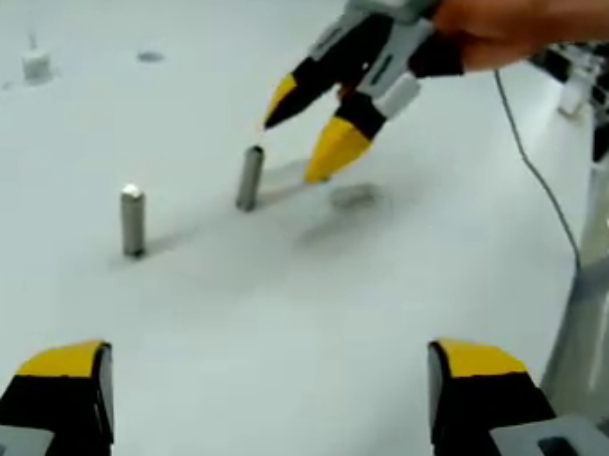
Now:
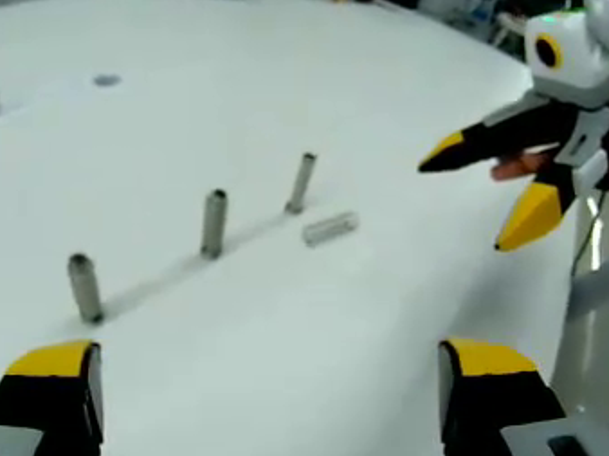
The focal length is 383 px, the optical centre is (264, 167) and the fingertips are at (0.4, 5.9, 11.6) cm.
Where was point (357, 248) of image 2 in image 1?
[379, 216]
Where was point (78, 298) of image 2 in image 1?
[124, 230]
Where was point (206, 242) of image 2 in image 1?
[241, 196]
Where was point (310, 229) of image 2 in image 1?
[338, 194]
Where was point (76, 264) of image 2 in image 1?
[127, 198]
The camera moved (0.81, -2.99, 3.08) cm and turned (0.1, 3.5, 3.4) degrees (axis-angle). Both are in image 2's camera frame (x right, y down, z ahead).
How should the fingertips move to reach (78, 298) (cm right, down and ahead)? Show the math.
In image 1: (124, 230)
Lens distortion: too large to triangulate
Depth: about 19.5 cm
Right of the camera: about -10.8 cm
Down from the camera: about 7.6 cm
Offset = (right, down, depth) - fingertips = (-10.8, 7.6, 19.5) - (0.4, 5.9, 11.6) = (-11.2, 1.7, 7.9) cm
Between the fingers? no
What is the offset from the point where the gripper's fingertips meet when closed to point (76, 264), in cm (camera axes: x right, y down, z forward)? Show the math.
In image 1: (127, 198)
Lens distortion: too large to triangulate
Depth: about 18.4 cm
Right of the camera: about -10.1 cm
Down from the camera: about 5.2 cm
Offset = (right, down, depth) - fingertips = (-10.1, 5.2, 18.4) - (0.4, 5.9, 11.6) = (-10.5, -0.7, 6.8) cm
Between the fingers? no
